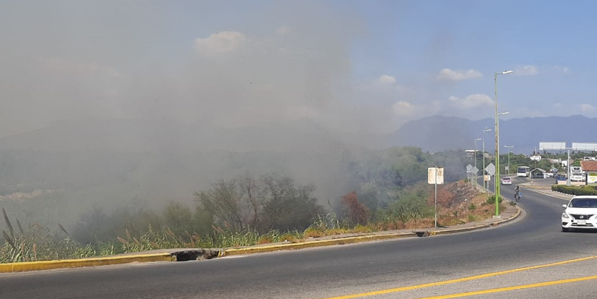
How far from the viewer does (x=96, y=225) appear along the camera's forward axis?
97.5ft

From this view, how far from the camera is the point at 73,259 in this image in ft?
35.9

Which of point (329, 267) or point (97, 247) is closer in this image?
point (329, 267)

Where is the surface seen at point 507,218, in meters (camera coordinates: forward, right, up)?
(31.28, 11.32, -3.75)

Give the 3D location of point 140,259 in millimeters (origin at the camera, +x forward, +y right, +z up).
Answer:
(11875, -3253, -2247)

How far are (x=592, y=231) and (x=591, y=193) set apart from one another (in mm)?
33951

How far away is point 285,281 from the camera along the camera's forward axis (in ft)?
30.3

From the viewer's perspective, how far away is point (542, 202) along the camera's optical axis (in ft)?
163

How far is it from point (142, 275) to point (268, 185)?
20.6m

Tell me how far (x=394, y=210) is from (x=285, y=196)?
8.84 metres

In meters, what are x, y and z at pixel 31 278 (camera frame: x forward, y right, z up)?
(9.29, -4.29, -2.07)

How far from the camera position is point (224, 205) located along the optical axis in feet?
83.5

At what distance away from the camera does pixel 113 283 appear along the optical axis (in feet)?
29.0

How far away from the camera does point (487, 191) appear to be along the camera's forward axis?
6262 centimetres

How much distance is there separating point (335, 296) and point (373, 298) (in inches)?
20.6

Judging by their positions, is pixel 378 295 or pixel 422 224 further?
pixel 422 224

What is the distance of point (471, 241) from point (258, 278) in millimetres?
9285

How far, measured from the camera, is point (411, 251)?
13.9 m

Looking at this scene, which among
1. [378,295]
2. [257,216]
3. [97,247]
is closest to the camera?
[378,295]

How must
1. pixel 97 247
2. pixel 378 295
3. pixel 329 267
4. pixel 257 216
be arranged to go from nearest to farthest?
pixel 378 295, pixel 329 267, pixel 97 247, pixel 257 216

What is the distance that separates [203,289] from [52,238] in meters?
10.5

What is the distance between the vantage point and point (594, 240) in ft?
56.0
